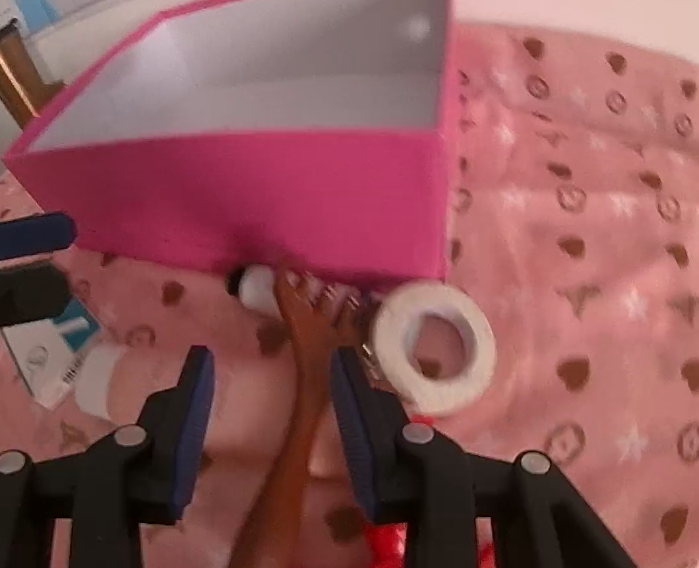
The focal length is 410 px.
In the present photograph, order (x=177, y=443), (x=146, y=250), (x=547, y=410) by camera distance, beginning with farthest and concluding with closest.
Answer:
1. (x=146, y=250)
2. (x=547, y=410)
3. (x=177, y=443)

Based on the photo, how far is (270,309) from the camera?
0.203m

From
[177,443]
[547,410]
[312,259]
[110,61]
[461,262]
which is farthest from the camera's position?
[110,61]

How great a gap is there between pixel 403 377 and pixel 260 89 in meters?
0.330

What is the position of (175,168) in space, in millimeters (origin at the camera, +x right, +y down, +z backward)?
(-77, -52, -165)

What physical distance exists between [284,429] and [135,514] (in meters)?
0.101

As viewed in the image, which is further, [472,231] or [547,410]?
[472,231]

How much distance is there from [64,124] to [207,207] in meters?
0.192

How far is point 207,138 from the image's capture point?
0.145 metres

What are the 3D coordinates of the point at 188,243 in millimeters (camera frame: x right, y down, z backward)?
(-92, -23, -219)

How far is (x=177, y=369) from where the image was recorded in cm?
17.4

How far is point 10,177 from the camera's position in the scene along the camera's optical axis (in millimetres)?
392

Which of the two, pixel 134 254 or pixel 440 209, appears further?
pixel 134 254

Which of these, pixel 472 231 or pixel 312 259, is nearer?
pixel 312 259

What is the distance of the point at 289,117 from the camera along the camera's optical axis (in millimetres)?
327

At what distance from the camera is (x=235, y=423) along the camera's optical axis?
160mm

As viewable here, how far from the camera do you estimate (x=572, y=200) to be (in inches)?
8.91

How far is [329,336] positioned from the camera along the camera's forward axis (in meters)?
0.172

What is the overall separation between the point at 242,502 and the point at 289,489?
0.035m

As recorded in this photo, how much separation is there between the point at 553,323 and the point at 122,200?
241 millimetres

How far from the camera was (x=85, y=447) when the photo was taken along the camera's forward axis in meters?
0.177

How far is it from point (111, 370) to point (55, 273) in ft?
0.305

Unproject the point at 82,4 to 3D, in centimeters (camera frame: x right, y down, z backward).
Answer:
(-34.6, -38.6, -36.5)
